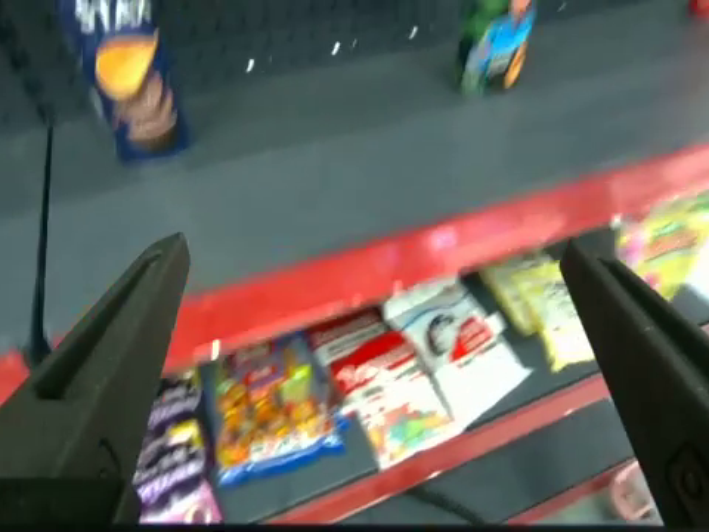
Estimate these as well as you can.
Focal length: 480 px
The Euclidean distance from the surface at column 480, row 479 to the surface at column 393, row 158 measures 80.1cm.
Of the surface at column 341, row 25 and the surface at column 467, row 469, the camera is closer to the surface at column 341, row 25.
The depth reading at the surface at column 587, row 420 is 104.6cm.
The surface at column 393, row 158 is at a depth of 39.4cm.
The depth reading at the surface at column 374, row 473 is 61.0cm.
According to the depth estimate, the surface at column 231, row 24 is 48.2cm from the camera.
